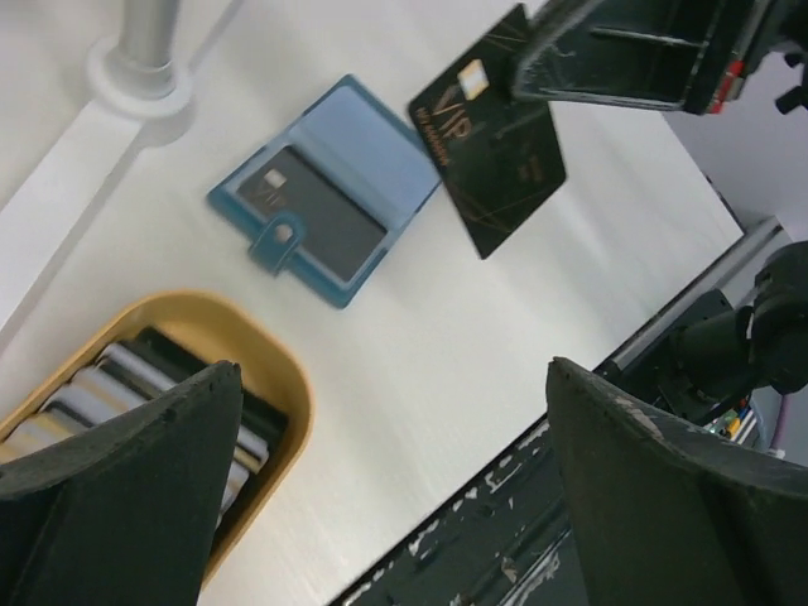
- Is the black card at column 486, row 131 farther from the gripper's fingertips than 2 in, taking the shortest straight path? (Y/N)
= Y
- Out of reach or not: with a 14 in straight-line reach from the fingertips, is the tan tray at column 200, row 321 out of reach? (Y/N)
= N
